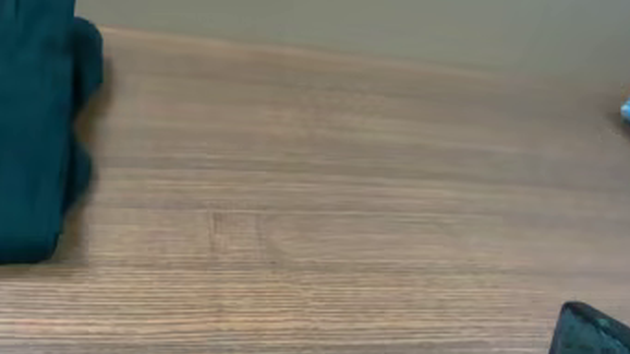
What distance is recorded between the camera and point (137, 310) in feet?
1.01

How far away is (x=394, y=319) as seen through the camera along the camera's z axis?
350mm

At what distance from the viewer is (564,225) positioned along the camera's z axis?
0.47 metres

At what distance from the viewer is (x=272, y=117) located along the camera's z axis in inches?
19.84

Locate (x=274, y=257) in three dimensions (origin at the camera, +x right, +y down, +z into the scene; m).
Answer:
(-0.025, 0.048, 0.366)

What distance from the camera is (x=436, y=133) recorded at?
0.55 meters

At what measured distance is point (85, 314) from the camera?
0.980ft

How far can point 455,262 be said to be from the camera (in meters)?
0.40

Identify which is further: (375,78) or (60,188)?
(375,78)

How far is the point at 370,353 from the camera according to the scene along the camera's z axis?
0.33 meters

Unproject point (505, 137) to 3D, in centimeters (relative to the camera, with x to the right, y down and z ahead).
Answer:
(17.6, -3.8, 57.2)

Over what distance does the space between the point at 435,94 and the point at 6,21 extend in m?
0.40

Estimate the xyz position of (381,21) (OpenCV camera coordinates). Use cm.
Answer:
(7.1, -16.8, 64.0)

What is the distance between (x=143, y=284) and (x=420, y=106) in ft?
1.15

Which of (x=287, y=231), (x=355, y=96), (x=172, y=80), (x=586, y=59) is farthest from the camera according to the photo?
(x=586, y=59)

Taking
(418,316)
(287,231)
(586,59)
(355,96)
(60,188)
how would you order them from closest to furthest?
(60,188)
(418,316)
(287,231)
(355,96)
(586,59)

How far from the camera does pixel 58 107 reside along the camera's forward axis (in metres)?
0.36

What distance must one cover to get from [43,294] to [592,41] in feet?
2.17

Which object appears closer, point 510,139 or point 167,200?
point 167,200

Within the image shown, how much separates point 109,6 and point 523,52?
0.47m

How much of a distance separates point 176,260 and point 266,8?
34.1 cm

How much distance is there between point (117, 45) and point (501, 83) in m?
0.42

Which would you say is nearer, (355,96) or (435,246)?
(435,246)
